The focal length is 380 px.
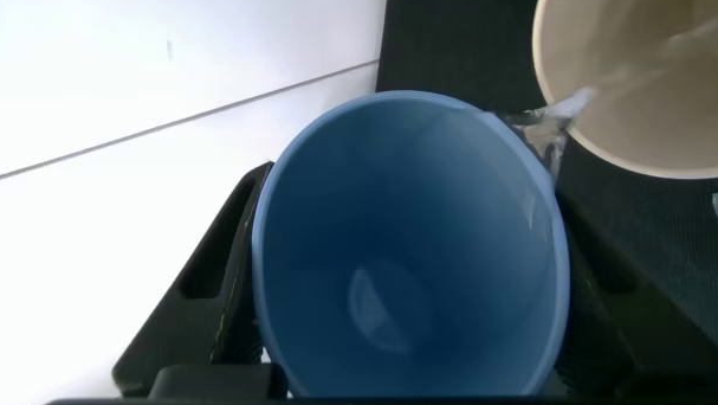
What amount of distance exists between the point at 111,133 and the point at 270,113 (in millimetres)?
144

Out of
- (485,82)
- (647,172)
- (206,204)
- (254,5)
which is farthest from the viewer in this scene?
(206,204)

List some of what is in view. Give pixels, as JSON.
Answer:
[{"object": "tilted blue cup", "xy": [407, 248]}, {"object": "cream cup", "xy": [651, 81]}]

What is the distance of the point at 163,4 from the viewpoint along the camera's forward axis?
296 millimetres

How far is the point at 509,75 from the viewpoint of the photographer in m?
0.253

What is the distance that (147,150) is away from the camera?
1.179 feet

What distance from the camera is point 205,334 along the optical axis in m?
0.068

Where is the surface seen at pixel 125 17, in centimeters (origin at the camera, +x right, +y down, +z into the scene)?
(-17.9, -14.2, 28.9)

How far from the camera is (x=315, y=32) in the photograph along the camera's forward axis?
36.2cm

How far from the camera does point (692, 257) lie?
0.203 meters

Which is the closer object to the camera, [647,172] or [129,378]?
[129,378]

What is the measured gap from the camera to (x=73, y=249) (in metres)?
0.384

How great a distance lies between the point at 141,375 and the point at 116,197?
371 mm

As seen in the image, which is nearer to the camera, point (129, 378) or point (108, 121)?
point (129, 378)

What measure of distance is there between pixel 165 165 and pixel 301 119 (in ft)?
0.478

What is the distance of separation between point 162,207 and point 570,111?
398 millimetres

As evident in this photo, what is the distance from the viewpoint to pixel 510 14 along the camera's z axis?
0.764 feet

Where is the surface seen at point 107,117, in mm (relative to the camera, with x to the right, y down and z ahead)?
(-216, -73, 324)
